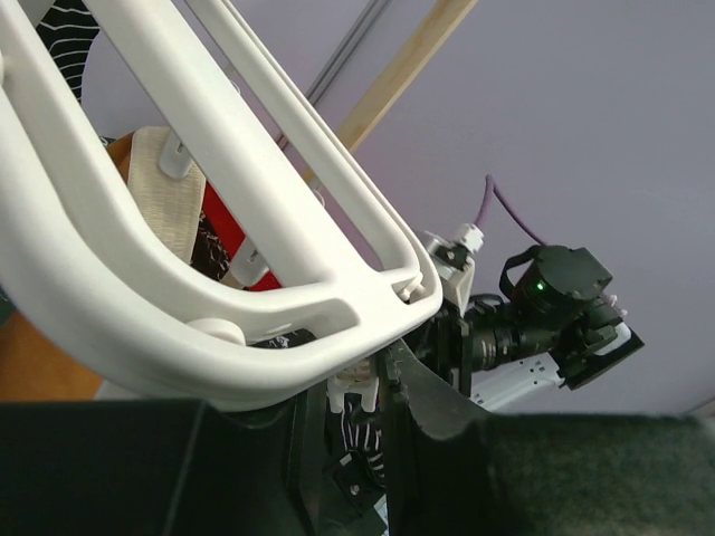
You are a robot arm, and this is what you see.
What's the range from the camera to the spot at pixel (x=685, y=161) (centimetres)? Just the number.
70.6
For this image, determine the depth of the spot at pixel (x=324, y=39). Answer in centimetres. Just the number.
97.9
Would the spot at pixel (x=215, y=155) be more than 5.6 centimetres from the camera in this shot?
Yes.
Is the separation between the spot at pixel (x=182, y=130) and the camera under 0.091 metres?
No.
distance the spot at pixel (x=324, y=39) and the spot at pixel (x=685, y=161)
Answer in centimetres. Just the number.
75.5
